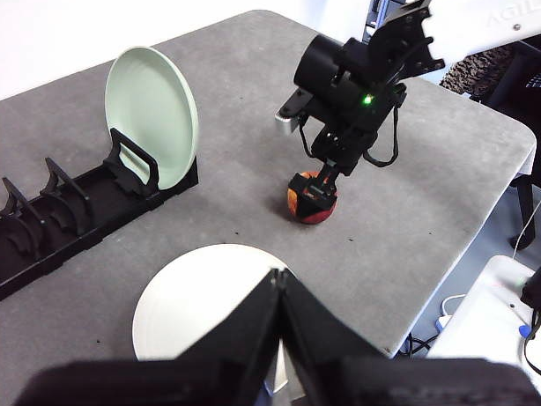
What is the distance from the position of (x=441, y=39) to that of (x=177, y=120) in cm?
35.1

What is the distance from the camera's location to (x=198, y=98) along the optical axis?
0.79 meters

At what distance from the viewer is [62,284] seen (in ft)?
1.66

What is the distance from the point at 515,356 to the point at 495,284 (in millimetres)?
101

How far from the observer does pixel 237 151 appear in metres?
0.70

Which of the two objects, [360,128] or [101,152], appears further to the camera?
[101,152]

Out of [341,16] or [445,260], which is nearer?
[445,260]

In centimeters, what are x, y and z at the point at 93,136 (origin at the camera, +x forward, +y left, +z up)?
(69.6, 30.3, 11.5)

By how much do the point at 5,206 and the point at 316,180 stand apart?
1.358ft

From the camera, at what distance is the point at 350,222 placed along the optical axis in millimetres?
601

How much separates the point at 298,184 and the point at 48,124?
0.47m

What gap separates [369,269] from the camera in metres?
0.55

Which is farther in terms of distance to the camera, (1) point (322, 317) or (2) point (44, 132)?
(2) point (44, 132)

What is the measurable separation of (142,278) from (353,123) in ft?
1.06

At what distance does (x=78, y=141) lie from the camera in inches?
26.95

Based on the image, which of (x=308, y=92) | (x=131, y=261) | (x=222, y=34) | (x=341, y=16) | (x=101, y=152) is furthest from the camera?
(x=341, y=16)

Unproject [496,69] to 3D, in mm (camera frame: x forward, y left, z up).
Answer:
(1439, -820, 487)

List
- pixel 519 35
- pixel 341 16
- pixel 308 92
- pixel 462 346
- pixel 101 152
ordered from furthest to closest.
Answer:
pixel 341 16
pixel 101 152
pixel 462 346
pixel 308 92
pixel 519 35

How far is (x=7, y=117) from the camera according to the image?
0.71 m

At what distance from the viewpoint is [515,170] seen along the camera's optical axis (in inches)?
27.92

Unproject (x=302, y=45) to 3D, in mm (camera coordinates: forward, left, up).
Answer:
(976, -79, 386)

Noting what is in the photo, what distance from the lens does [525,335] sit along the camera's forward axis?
0.49 meters

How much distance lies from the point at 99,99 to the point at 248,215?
15.78 inches
